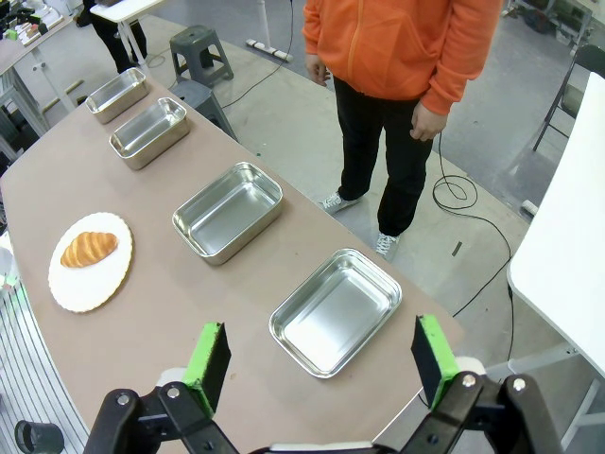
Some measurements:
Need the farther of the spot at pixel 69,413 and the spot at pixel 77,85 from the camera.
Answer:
the spot at pixel 77,85
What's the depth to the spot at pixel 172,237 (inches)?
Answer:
approximately 24.5 inches
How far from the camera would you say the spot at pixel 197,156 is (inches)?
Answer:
approximately 28.3 inches
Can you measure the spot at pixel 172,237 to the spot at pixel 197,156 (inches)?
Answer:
approximately 8.0 inches
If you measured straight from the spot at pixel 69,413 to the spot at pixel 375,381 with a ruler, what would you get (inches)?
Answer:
approximately 27.2 inches
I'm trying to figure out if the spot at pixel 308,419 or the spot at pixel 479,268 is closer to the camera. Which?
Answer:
the spot at pixel 308,419
